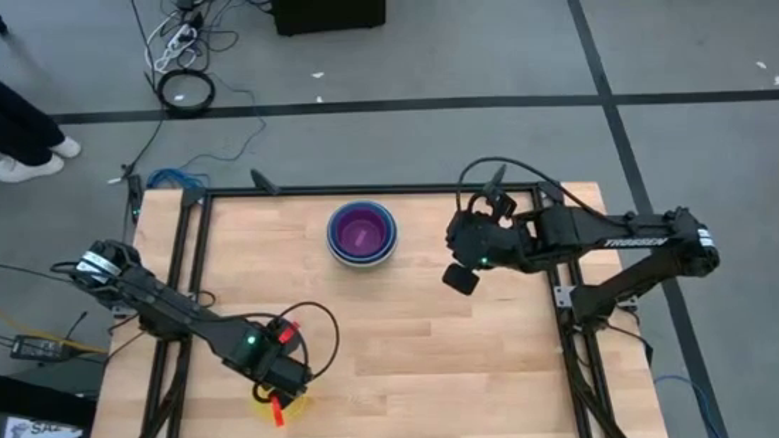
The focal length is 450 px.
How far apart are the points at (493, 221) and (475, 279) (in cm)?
10.4
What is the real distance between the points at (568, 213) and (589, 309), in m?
0.347
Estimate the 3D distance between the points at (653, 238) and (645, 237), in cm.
1.3
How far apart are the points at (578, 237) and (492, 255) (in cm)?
11.6
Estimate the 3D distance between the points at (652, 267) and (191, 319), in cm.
75.2
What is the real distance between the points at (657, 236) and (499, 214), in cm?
23.6
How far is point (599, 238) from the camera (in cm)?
61.5
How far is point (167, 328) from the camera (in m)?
0.902
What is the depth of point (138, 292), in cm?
64.3
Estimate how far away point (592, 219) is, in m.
0.628
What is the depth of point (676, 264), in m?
0.707
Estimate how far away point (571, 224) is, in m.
0.616
